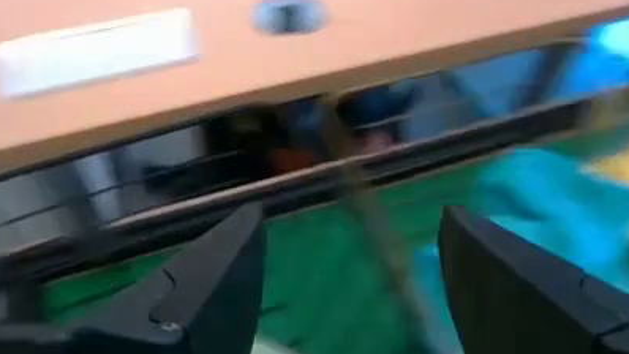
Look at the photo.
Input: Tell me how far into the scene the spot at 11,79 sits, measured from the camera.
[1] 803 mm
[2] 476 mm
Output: 2
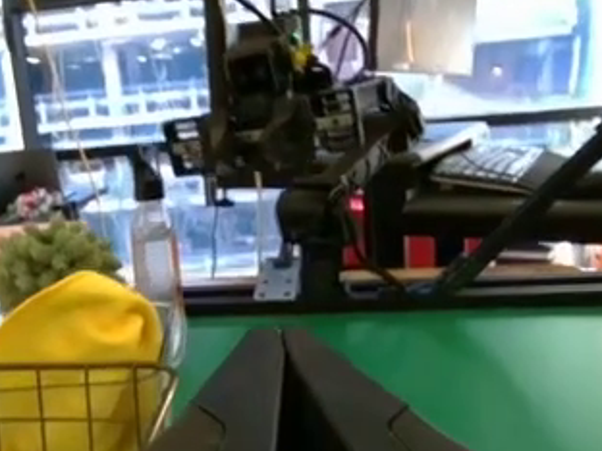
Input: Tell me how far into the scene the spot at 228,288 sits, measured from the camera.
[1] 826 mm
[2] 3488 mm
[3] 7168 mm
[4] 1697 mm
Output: 1
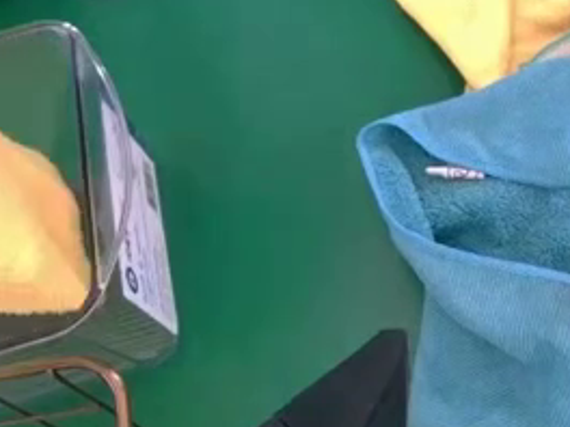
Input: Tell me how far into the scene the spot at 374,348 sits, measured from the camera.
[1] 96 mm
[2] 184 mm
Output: 1
